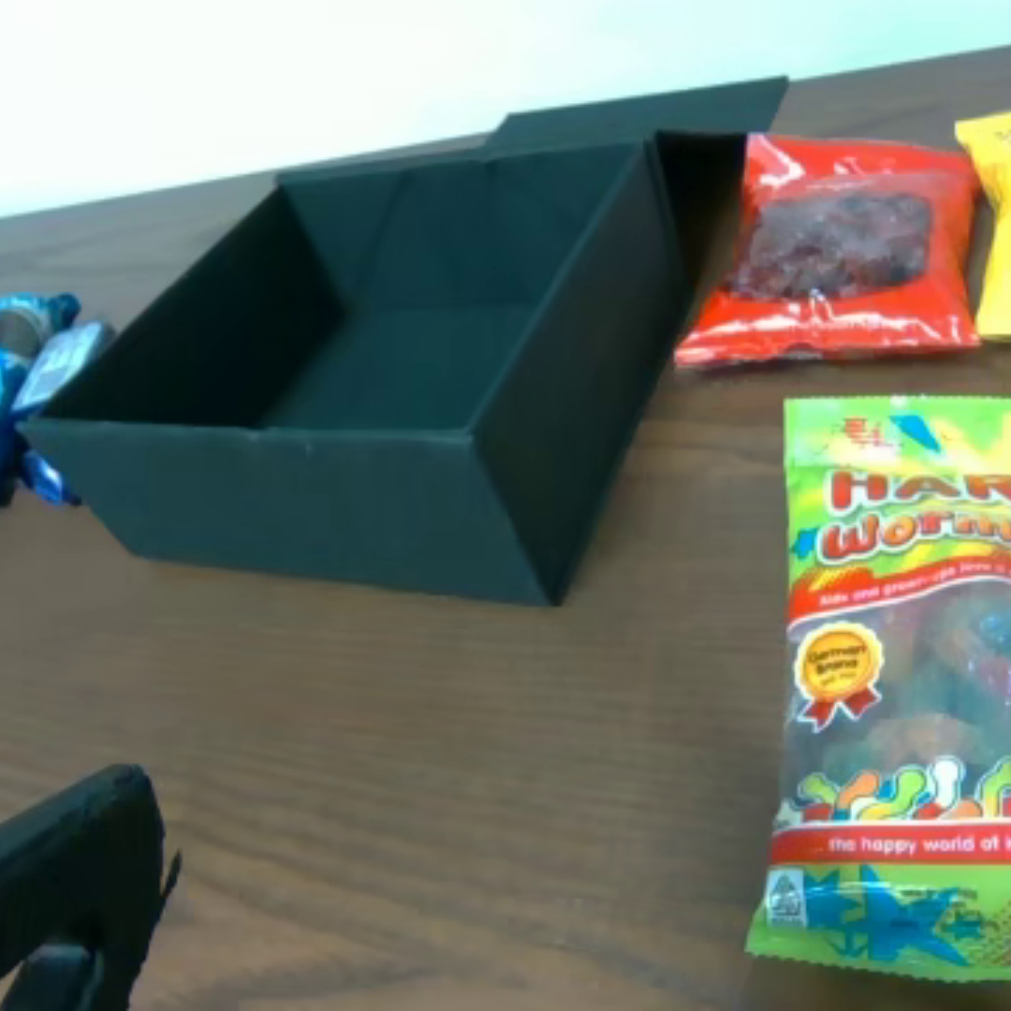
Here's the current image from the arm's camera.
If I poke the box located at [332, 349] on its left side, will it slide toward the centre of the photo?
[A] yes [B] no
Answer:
A
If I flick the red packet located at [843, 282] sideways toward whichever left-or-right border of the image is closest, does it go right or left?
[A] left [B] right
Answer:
B
